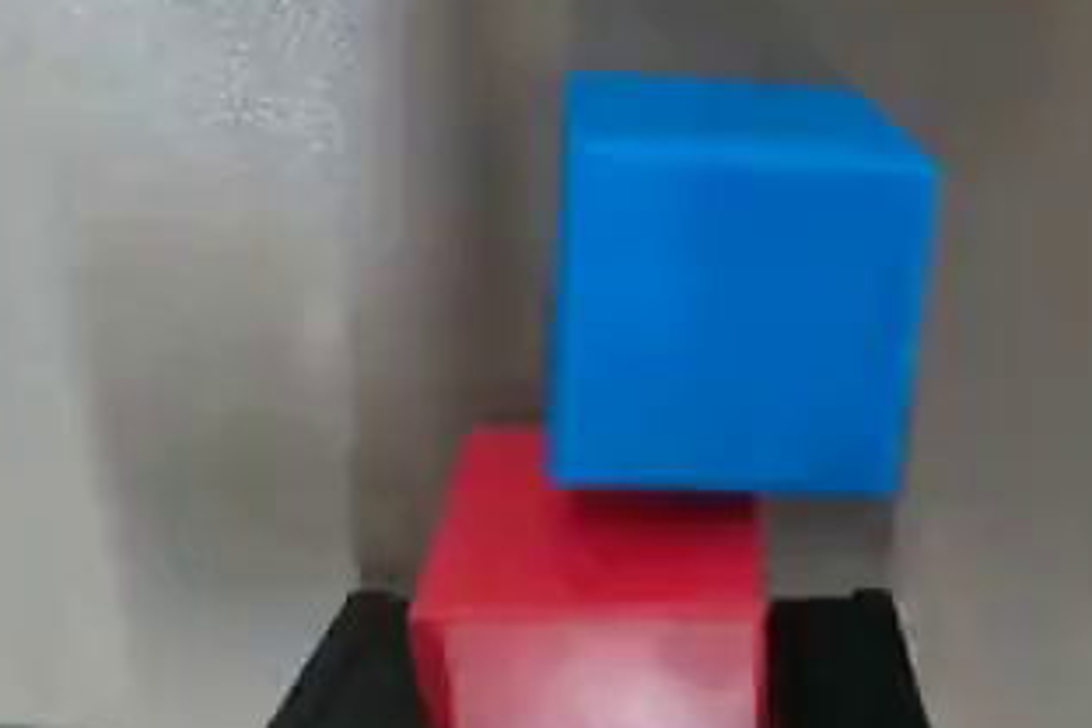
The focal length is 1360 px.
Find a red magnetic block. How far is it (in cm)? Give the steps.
Location: (596, 691)
Endpoints: (418, 649), (761, 649)
Size in the image = 761 − 418 = 343 px
Actual size ≈ 3.1 cm
Distance from the camera = focal length × actual size / size in the image = 1360 × 3.1 / 343 = 12.3 cm
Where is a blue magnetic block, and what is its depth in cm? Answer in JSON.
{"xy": [733, 288], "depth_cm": 12.6}
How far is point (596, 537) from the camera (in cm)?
13.4
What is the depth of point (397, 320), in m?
0.160
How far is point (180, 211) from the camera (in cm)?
15.3
